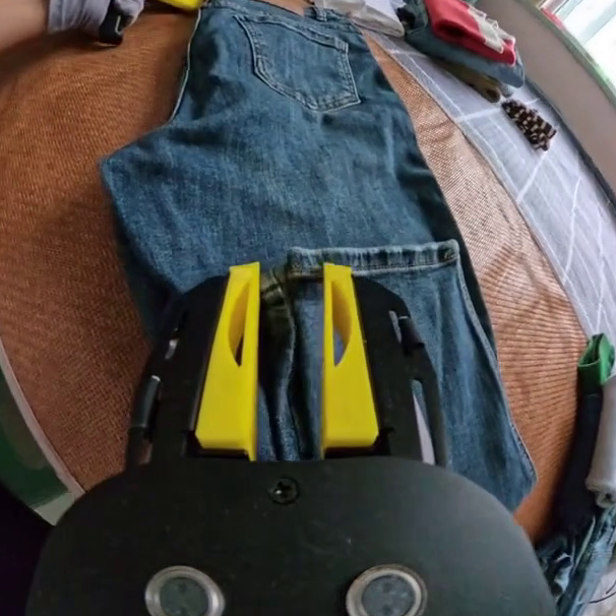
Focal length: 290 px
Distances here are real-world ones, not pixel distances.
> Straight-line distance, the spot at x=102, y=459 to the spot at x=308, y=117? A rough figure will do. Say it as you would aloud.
Four hundred seven millimetres.
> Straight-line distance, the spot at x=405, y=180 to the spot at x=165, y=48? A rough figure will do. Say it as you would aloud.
Four hundred one millimetres.
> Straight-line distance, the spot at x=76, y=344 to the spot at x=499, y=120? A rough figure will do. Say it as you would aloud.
One thousand ninety-four millimetres.
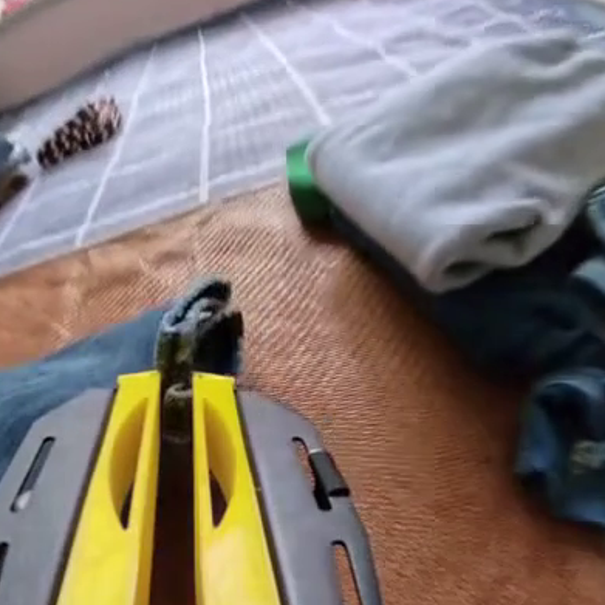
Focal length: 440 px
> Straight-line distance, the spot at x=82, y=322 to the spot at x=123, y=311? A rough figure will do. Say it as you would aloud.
Sixty millimetres.
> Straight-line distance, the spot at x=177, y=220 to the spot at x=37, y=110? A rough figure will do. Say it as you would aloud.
One thousand five hundred ninety-one millimetres.
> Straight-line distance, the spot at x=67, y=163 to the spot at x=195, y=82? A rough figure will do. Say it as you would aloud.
Four hundred fifty millimetres.
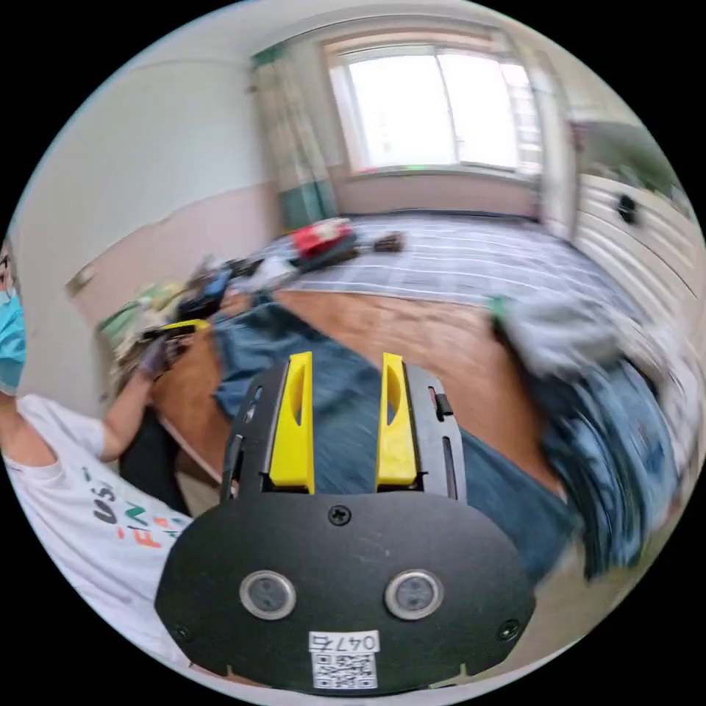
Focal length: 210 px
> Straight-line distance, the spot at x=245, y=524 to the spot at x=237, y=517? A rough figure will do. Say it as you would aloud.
Three millimetres.
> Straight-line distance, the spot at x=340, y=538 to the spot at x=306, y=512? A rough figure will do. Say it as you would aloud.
Eleven millimetres.
